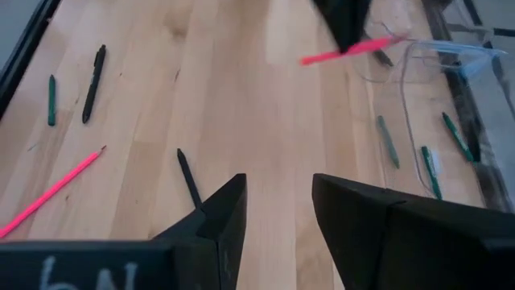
Scanning sideways across the image, starting from which edge, right or left, would the pink pencil at <56, 188> turn up later?
Answer: right
From the camera's view, which way would the pink pencil at <56, 188> have to be slid to move it away from the gripper, right or left?
Answer: left
Suppose a check flags an error unless the black pen at <100, 55> sits right of the gripper from the camera's view. Would the check pass?
Answer: no
